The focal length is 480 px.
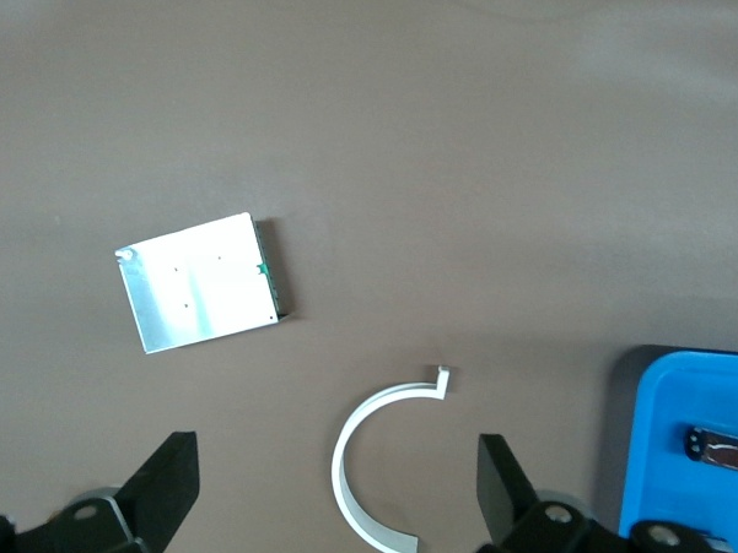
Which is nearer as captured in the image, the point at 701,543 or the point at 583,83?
the point at 701,543

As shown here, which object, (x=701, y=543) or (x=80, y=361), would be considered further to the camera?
(x=80, y=361)

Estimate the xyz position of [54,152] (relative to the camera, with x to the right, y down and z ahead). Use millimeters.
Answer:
(-308, -121, 462)

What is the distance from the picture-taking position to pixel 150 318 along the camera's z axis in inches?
16.78

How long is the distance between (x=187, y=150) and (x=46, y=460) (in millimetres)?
357

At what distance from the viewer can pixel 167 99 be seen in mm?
446

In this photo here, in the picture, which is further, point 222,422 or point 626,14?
point 222,422

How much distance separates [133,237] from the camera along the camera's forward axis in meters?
0.46

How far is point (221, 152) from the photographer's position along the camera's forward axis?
1.461 ft

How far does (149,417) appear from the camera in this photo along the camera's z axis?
0.48 metres

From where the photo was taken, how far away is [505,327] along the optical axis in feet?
1.42

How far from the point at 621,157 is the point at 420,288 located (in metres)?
0.21

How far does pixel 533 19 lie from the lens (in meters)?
0.41

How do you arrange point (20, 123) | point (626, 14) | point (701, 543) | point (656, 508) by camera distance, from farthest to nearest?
point (20, 123) → point (656, 508) → point (626, 14) → point (701, 543)

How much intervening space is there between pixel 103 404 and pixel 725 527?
60.1 cm

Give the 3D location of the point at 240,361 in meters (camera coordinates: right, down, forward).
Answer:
(-0.125, 0.082, 0.461)

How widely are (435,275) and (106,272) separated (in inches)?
12.67

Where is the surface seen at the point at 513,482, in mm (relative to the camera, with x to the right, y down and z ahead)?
(37, 52, 119)

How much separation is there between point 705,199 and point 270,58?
401mm

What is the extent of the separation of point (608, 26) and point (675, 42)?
57mm

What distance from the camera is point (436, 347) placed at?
440mm

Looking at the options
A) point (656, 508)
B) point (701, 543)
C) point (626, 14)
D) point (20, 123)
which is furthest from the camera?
point (20, 123)

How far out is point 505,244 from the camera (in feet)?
1.40
